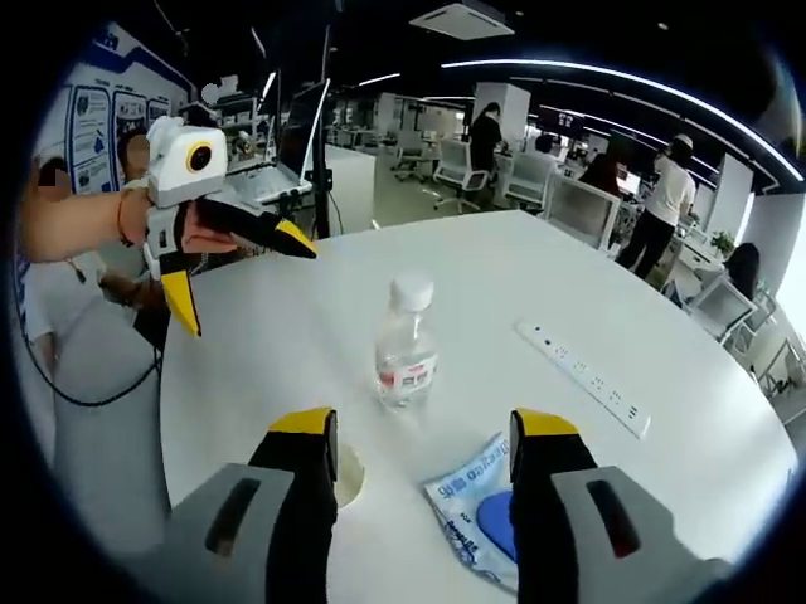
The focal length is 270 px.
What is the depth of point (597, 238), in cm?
123.8
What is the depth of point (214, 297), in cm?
40.5
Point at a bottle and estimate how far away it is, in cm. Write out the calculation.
Position in the image: (404, 345)
Edge pixels: (377, 339), (435, 339)
Apparent size = 435 - 377 = 58 px
Actual size ≈ 5.0 cm
Distance from the camera = focal length · actual size / apparent size = 270 · 5.0 / 58 = 23.3 cm
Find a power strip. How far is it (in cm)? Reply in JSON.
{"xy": [533, 332], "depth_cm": 41.8}
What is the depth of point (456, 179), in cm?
288.7
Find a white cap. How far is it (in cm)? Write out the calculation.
Position in the image: (412, 288)
Edge pixels: (391, 292), (432, 292)
Apparent size = 432 - 391 = 41 px
Actual size ≈ 3.1 cm
Distance from the camera = focal length · actual size / apparent size = 270 · 3.1 / 41 = 20.4 cm
